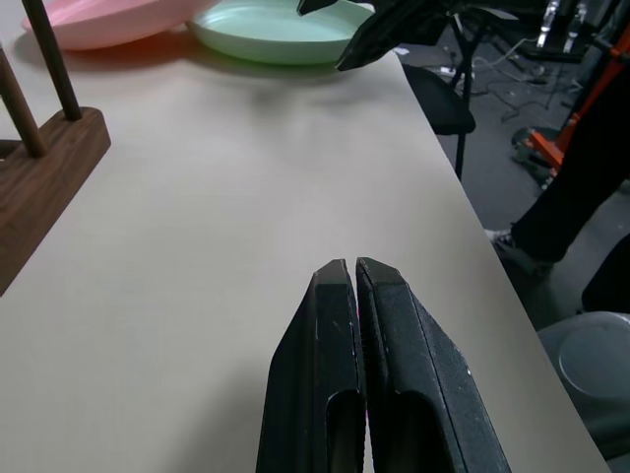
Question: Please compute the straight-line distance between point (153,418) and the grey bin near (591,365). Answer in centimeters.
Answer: roughly 31.7 cm

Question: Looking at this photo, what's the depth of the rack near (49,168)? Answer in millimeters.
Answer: roughly 166 mm

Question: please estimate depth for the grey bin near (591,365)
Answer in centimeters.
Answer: roughly 29.2 cm

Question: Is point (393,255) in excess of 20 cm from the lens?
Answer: no

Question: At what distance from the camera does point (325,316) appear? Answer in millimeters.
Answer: roughly 72 mm

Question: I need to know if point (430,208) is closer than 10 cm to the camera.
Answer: no

